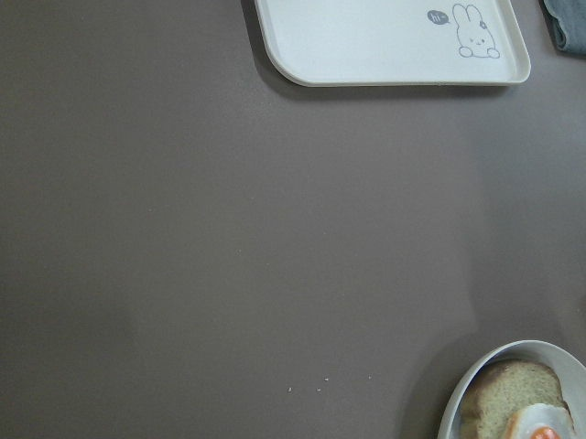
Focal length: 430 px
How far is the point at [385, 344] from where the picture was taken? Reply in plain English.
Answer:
I'd say 32.1 cm.
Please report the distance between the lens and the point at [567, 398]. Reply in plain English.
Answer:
It's roughly 36.4 cm from the lens.
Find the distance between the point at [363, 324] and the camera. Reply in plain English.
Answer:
It's 31.7 cm away.
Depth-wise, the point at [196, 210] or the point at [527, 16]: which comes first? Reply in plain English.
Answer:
It's the point at [196, 210].
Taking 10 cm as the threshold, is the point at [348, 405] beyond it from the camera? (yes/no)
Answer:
yes
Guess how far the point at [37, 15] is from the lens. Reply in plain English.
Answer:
27.3 cm from the camera.
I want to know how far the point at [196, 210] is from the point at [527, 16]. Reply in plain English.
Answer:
It's about 46.4 cm.
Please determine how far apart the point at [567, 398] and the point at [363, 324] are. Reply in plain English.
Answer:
Around 20.3 cm, point to point.
